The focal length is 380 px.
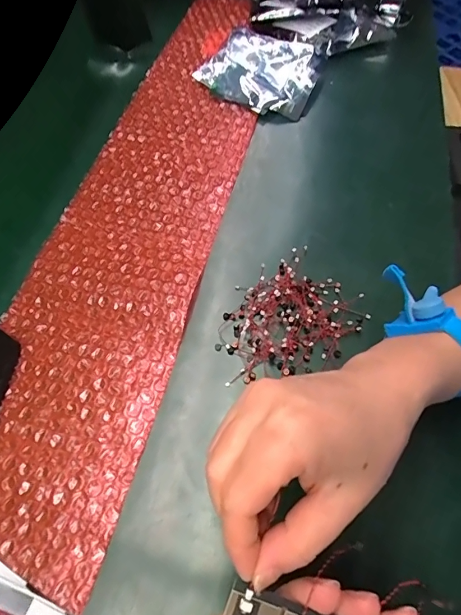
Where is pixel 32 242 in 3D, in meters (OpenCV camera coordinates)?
(-0.174, -0.058, 0.336)

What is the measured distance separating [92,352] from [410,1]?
565 mm

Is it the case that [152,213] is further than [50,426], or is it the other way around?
[152,213]

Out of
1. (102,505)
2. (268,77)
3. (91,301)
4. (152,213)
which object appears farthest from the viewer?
(268,77)

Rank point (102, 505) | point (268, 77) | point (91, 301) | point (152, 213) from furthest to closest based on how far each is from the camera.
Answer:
point (268, 77) > point (152, 213) > point (91, 301) > point (102, 505)

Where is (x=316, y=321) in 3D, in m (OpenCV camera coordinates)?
(0.064, 0.010, 0.281)

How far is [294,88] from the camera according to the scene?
1.290ft

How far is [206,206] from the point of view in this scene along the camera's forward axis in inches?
13.39

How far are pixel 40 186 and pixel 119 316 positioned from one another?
7.10 inches

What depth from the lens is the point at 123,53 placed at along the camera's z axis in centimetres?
45.0

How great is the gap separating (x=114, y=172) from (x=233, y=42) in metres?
0.214

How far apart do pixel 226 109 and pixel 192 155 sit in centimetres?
7.1

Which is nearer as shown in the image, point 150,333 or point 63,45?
point 150,333

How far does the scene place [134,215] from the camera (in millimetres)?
338

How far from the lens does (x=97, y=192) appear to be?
1.158 ft

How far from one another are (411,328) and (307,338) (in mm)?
83

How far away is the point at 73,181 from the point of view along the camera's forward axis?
366mm

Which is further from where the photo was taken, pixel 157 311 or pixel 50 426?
pixel 157 311

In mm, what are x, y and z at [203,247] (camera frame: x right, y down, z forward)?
(-23, -50, 320)

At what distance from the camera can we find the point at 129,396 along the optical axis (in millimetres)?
261

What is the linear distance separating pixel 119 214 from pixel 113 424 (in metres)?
0.184

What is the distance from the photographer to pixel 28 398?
0.262 meters

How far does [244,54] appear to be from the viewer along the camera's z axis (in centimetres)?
42.4
